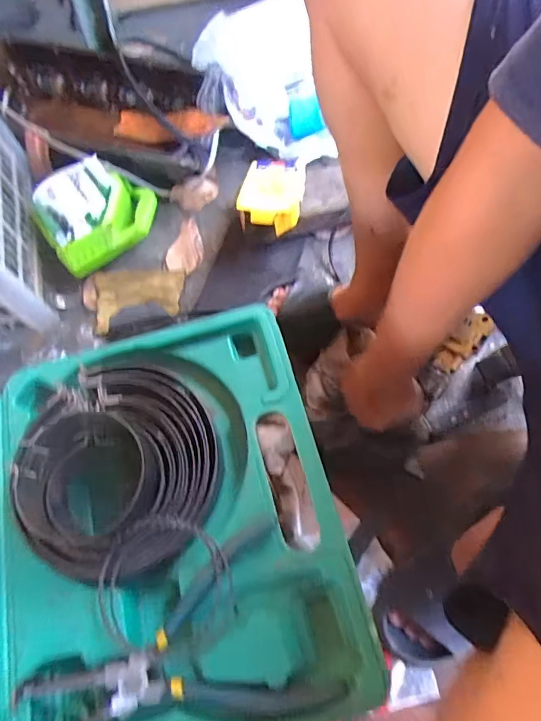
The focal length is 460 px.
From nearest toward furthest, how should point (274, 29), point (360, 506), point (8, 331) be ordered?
point (360, 506), point (8, 331), point (274, 29)

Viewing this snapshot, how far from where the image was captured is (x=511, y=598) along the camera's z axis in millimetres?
329

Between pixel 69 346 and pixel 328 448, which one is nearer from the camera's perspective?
pixel 328 448

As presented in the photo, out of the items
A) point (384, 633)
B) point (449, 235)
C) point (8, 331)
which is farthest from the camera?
point (8, 331)

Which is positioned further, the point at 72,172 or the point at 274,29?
the point at 274,29

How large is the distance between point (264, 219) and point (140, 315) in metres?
0.24

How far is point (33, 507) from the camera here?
0.29m

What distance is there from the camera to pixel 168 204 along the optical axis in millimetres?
757

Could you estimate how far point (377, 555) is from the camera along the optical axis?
601 millimetres

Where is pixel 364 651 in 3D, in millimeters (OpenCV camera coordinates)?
(54, 166, 261)

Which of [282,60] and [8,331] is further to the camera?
[282,60]

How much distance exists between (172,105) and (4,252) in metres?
0.42

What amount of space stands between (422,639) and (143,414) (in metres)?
0.46

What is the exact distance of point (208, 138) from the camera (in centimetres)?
71.4

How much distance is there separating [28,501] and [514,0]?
451mm

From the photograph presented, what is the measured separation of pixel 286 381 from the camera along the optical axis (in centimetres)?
32.9

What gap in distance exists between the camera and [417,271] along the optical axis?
36.0 cm

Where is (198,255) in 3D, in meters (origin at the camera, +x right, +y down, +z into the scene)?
(-0.120, -0.175, 0.768)

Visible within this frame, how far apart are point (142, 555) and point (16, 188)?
636 mm

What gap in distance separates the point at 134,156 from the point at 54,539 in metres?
0.63

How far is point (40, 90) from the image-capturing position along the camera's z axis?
81.0 centimetres

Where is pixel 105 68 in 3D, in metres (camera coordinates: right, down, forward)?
(-0.282, -0.498, 0.782)

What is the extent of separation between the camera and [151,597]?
0.31m
